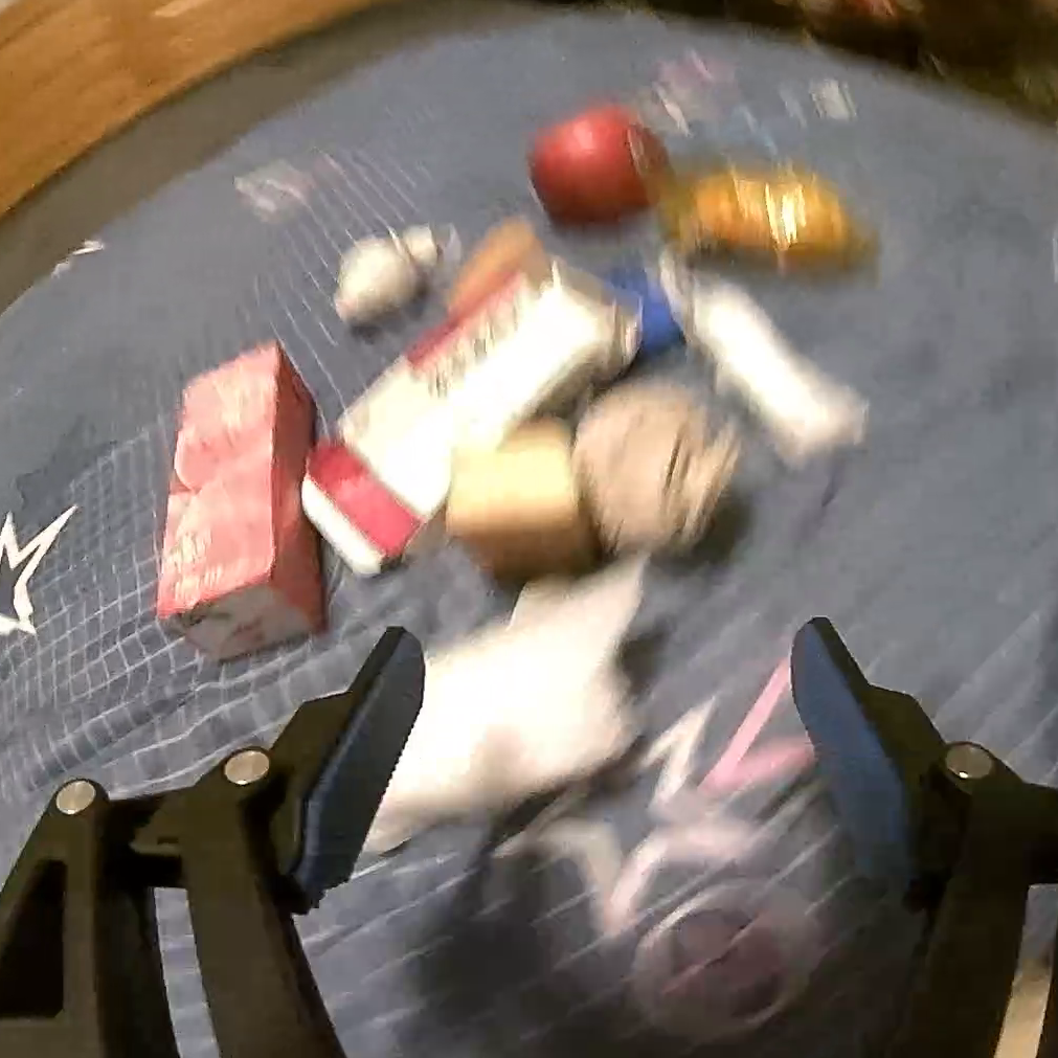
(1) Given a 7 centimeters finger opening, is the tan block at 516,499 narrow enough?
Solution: yes
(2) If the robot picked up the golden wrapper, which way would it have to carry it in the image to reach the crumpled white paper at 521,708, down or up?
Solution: down
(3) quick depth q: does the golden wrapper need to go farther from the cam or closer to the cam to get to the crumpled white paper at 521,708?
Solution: closer
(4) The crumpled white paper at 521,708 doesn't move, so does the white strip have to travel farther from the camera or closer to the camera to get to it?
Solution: closer
